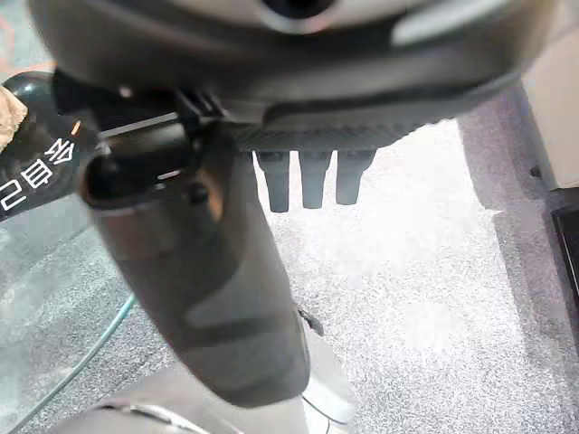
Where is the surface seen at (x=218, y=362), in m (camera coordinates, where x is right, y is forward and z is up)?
(-0.021, 0.079, -0.040)

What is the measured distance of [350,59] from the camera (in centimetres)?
4.5

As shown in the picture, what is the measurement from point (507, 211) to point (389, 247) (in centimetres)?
25.1

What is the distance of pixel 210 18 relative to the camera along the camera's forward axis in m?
0.04

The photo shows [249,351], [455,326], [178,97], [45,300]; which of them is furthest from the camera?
[45,300]

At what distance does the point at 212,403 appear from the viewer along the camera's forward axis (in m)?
0.15

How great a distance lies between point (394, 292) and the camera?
54.6 cm

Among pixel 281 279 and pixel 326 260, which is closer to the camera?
pixel 281 279

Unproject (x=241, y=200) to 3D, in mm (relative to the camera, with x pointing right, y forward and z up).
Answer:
(-12, 66, 6)

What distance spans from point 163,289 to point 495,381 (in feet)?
2.05

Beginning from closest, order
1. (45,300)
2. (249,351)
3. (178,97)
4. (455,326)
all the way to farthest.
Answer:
(178,97) < (249,351) < (455,326) < (45,300)

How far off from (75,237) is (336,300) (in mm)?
728

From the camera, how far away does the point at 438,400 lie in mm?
481

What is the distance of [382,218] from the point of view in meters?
0.61

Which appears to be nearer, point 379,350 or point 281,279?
point 281,279

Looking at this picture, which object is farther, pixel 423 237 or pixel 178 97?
pixel 423 237

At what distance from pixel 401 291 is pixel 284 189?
1.639 feet

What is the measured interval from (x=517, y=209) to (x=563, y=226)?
0.270 ft

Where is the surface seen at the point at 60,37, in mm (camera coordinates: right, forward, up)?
(-36, 42, 29)

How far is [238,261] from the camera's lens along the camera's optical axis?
2.66 inches

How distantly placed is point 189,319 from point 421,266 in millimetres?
570

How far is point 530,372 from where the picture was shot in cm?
47.2

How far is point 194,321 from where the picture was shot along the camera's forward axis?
7.0 centimetres
